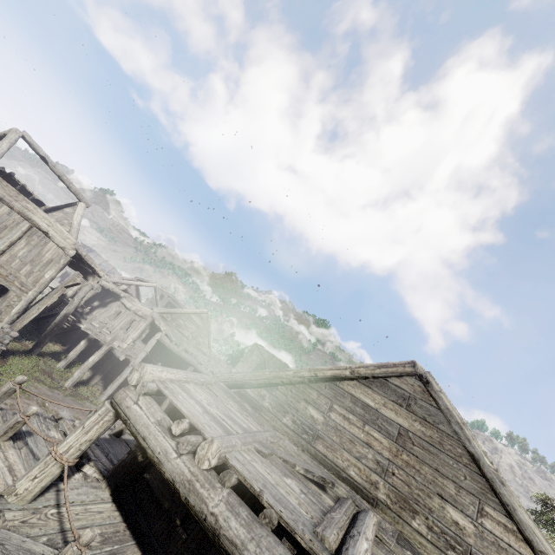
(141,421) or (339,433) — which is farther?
(339,433)

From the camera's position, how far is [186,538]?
5.39 m

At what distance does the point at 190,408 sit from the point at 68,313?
14.9 meters

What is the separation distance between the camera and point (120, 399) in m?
5.17

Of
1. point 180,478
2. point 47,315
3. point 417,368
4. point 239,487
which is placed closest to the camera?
point 180,478

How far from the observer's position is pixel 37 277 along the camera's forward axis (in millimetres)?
14383

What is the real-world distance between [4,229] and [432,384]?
712 inches

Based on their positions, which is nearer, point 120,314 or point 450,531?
point 450,531

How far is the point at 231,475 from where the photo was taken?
411cm

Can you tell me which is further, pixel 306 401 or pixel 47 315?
pixel 47 315

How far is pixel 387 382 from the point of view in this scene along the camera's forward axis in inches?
253

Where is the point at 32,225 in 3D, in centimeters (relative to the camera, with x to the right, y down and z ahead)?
(-1208, -259, 1369)

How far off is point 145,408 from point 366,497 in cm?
454

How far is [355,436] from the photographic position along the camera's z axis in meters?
6.00

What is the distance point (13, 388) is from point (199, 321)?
18.6m

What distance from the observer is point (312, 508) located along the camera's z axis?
4.25 m

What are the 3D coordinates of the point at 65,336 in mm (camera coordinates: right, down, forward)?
(-16845, 4651, 22047)

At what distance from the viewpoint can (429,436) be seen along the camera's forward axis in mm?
5609

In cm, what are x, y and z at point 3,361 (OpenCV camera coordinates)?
(-1237, 377, 1251)

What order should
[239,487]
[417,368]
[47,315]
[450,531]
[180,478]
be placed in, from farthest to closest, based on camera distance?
[47,315], [417,368], [239,487], [450,531], [180,478]

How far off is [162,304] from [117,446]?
38091 millimetres

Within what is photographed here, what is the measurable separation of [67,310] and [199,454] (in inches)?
622

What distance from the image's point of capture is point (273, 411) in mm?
6824
